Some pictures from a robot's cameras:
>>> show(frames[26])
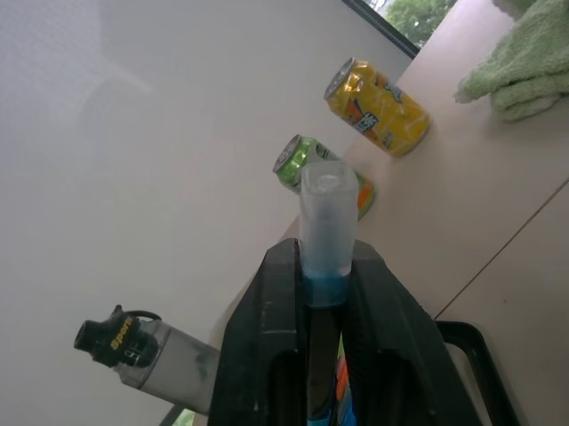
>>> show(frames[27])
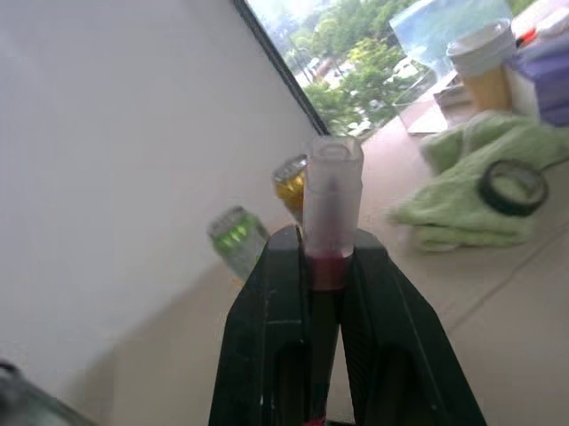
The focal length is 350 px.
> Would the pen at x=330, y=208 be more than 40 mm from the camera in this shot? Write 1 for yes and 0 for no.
1
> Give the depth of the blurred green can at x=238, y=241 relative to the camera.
395 mm
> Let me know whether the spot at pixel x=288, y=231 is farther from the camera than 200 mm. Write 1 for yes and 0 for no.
0
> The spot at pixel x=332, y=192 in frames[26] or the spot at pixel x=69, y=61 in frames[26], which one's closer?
The spot at pixel x=332, y=192 in frames[26]
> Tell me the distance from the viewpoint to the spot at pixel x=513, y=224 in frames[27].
282 mm
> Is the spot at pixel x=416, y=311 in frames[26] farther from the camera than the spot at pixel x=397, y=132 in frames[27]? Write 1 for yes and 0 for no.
0
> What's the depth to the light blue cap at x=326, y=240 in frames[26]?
71 mm
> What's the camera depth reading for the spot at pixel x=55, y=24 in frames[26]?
657 mm
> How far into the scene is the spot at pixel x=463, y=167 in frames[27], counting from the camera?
354 mm
